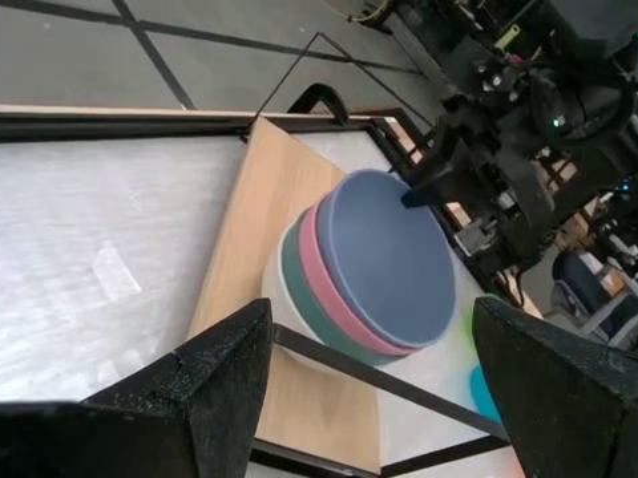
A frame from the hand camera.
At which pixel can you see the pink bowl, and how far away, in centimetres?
(311, 255), 31.3 cm

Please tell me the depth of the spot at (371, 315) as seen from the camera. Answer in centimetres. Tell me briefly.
About 30.0 cm from the camera.

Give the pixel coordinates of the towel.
No towel in view, so I can't say.

